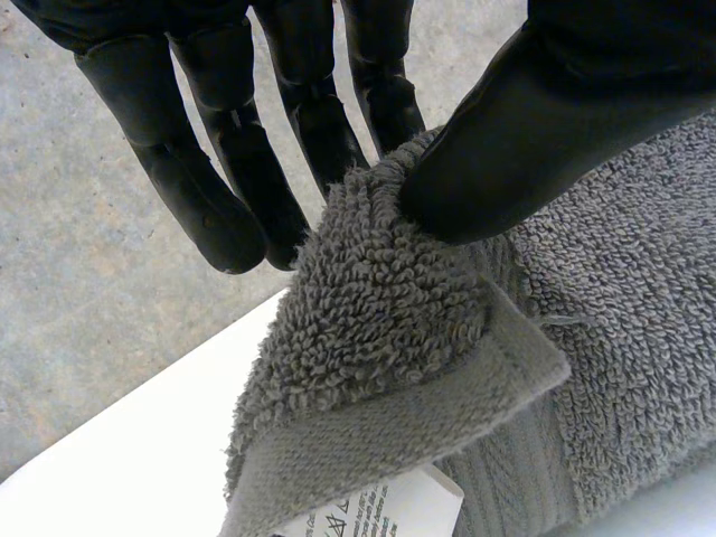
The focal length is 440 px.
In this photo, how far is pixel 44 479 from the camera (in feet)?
1.520

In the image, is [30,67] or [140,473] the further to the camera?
[30,67]

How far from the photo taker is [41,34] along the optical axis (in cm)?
46.8

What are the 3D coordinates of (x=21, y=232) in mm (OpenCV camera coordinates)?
(-376, -45, 485)

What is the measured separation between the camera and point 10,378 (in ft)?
1.636

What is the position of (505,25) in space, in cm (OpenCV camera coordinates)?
(22.8, -38.7, 68.1)

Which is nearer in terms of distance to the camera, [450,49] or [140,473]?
[140,473]

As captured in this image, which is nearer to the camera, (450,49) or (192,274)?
(192,274)

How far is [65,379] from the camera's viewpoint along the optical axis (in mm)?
519

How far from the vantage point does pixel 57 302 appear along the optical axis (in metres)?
0.506

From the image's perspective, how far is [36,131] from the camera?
1.565 ft

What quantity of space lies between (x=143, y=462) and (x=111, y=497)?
0.116ft

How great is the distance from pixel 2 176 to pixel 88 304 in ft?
0.538

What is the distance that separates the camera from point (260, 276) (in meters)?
0.590

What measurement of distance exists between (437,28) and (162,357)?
23.57 inches

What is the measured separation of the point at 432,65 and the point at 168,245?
1.478ft

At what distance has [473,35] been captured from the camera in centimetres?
66.4

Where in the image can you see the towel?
[392,303]
